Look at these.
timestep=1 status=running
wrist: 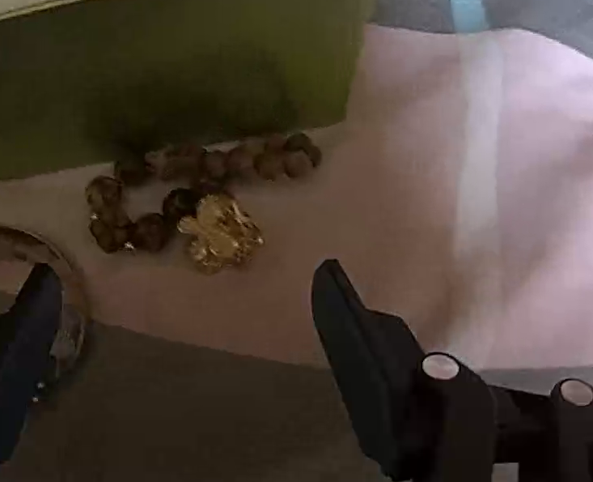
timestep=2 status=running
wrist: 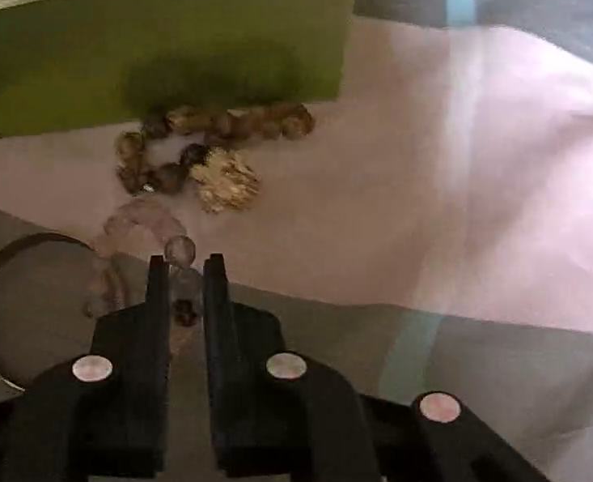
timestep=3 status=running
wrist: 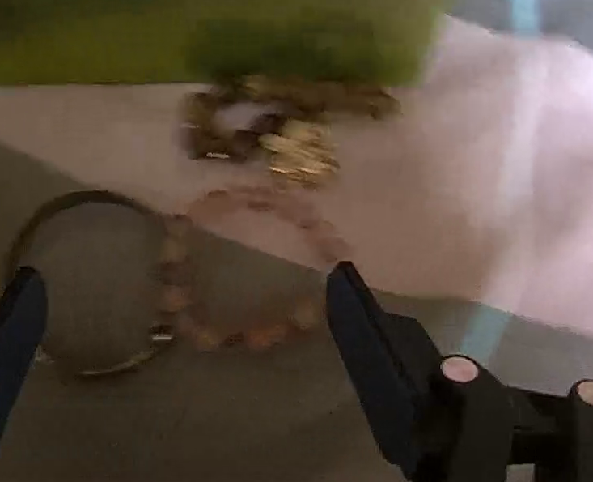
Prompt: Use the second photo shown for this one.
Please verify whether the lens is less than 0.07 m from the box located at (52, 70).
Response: no

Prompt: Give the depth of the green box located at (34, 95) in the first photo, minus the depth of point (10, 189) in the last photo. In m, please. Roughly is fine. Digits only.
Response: -0.04

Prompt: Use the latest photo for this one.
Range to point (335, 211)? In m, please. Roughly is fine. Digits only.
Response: 0.16

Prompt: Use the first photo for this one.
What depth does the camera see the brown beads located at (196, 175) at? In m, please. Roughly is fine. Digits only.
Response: 0.15

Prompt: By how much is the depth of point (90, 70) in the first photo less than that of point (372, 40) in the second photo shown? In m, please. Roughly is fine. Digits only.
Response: 0.09

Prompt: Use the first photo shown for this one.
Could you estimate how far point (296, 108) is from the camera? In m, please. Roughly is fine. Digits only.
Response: 0.15

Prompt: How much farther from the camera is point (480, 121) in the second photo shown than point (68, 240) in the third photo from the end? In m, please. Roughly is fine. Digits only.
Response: 0.04

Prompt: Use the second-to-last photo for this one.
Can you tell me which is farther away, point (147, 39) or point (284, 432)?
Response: point (147, 39)

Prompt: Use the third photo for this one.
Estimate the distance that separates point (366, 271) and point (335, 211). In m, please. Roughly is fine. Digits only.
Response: 0.02

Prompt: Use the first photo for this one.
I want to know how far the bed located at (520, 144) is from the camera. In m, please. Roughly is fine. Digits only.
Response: 0.17

